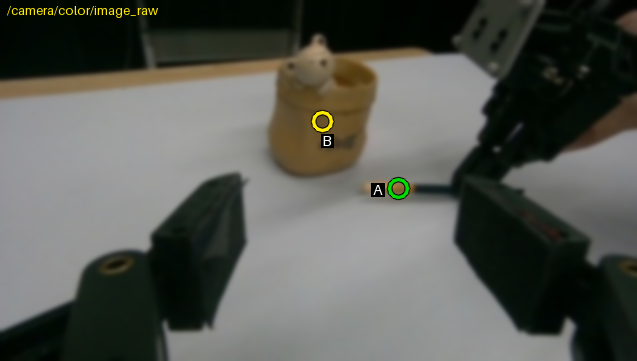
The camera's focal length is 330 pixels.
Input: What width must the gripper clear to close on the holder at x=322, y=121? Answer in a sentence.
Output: The physical width of the holder at x=322, y=121 comes out to 7.6 centimetres.
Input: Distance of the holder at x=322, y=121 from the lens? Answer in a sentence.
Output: In camera coordinates, the holder at x=322, y=121 has a depth of 23.9 centimetres.
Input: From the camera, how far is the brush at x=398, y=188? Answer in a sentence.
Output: The range from the camera to the brush at x=398, y=188 is 26.2 centimetres.
